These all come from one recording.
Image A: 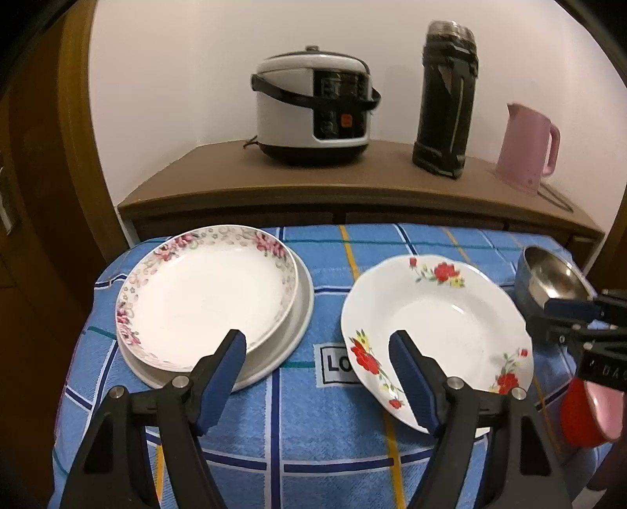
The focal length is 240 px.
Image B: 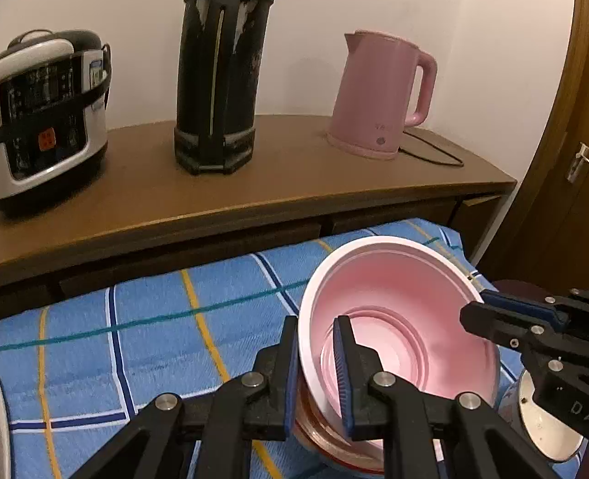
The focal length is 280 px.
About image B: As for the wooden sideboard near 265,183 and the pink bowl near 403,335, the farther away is the wooden sideboard.
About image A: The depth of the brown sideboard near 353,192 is 32cm.
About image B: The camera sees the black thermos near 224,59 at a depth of 25cm.
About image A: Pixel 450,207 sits 34cm from the camera.
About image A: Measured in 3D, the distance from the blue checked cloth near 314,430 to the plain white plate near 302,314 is 10cm.
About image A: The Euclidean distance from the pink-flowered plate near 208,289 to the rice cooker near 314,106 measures 29cm.
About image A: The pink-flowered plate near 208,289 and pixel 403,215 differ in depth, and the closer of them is the pink-flowered plate near 208,289.
